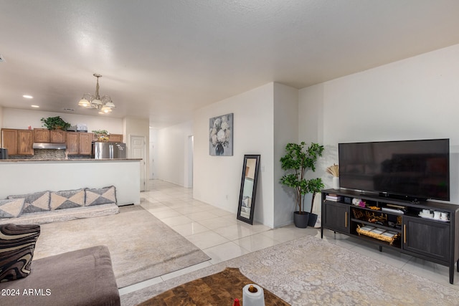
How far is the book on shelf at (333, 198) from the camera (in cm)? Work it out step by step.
Endpoints: (325, 196), (341, 199)
Physical size ≈ 26.6 cm
Size in the image = √((341 - 325)² + (199 - 196)²) = 16 px
Focal length ≈ 220 px
Distance from the camera = focal length × physical size / size in the image = 220 × 26.6 / 16 = 365.8 cm
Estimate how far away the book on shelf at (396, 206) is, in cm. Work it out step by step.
Endpoints: (386, 204), (405, 207)
Physical size ≈ 26.2 cm
Size in the image = √((405 - 386)² + (207 - 204)²) = 19 px
Distance from the camera = focal length × physical size / size in the image = 220 × 26.2 / 19 = 303.4 cm
